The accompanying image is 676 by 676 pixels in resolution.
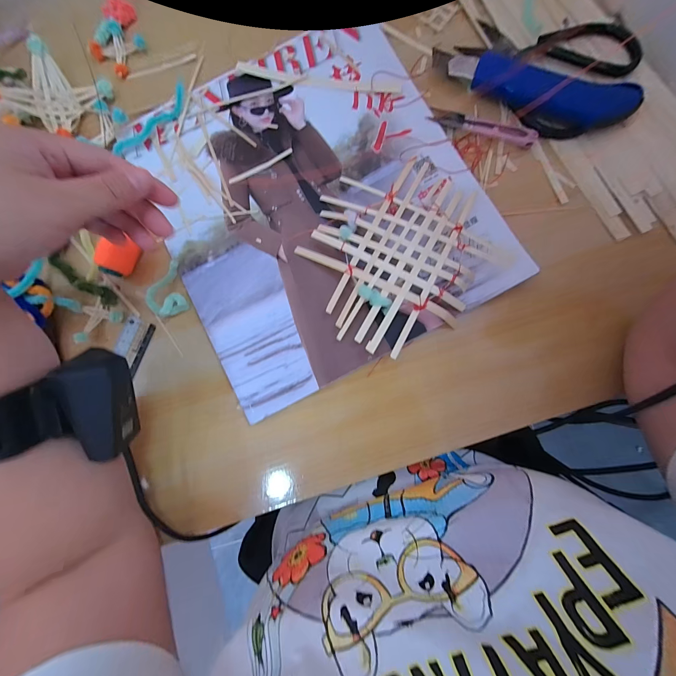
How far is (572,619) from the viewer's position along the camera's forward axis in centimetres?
14.4

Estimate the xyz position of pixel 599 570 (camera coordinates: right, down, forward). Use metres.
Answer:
(0.136, 0.120, 0.155)

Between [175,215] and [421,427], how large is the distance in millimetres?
309

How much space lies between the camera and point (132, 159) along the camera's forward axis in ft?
0.978

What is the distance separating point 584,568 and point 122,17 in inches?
23.65

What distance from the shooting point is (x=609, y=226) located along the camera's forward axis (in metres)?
0.273

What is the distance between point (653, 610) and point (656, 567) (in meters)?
0.020

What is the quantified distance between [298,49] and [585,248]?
0.340 m

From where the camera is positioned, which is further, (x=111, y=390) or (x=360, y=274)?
(x=360, y=274)

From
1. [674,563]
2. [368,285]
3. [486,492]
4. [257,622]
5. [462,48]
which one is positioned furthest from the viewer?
[462,48]

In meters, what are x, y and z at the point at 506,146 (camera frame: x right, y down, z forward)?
(0.160, -0.182, 0.285)

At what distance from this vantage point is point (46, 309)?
0.269 metres

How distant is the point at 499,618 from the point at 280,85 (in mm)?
443

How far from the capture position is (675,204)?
0.860 feet

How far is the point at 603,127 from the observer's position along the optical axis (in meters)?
0.273

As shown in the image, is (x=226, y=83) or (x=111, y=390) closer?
(x=111, y=390)

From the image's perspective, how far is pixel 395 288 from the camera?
257 mm

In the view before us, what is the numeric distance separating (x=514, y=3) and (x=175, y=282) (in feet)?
1.395

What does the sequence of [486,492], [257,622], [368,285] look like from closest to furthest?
1. [257,622]
2. [486,492]
3. [368,285]

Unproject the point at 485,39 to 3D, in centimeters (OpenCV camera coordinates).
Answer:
(14.4, -29.1, 29.2)

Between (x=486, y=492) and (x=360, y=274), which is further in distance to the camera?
(x=360, y=274)

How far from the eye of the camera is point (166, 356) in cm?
28.3

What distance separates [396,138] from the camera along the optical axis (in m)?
0.289
